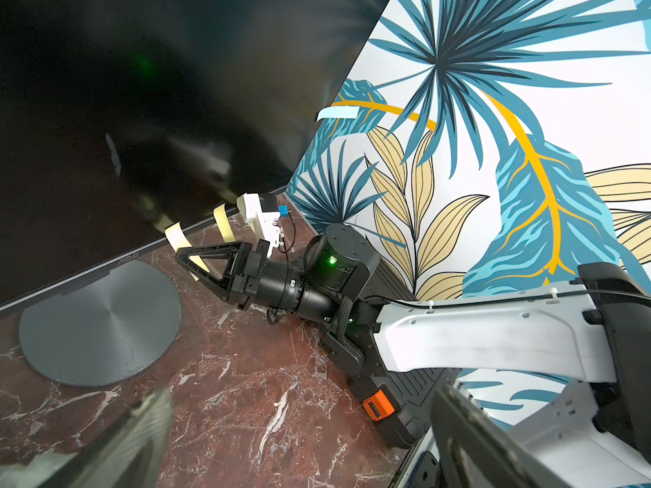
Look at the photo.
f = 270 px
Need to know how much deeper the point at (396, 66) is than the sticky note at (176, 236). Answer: 0.299 m.
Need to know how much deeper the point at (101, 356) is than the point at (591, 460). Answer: 0.098 m.
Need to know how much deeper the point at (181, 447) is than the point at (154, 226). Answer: 0.059 m.
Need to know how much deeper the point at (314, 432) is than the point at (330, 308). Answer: 0.105 m.
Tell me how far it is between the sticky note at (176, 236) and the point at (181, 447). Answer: 0.262 m.
